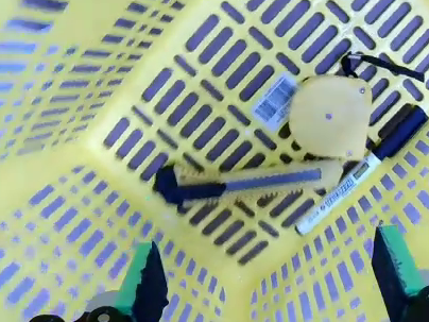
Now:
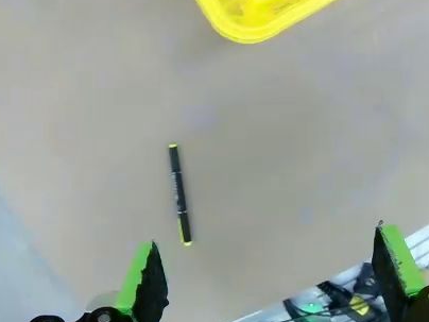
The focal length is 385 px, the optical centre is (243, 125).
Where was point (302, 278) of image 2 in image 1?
out of view
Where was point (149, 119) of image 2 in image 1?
out of view
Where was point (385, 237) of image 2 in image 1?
on the gripper
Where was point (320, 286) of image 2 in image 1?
out of view
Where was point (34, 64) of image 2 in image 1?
out of view
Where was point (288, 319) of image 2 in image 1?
out of view
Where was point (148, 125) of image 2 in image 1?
out of view
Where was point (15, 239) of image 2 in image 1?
out of view
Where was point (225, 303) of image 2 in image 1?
out of view
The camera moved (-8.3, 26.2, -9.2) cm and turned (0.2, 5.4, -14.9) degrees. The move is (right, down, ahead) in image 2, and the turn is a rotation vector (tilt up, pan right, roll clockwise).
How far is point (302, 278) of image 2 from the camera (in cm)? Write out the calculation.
Match in image 1: out of view, so can't triangulate
Estimated depth ≈ 48.7 cm
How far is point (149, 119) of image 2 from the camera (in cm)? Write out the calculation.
Match in image 1: out of view, so can't triangulate
Estimated depth ≈ 45.0 cm
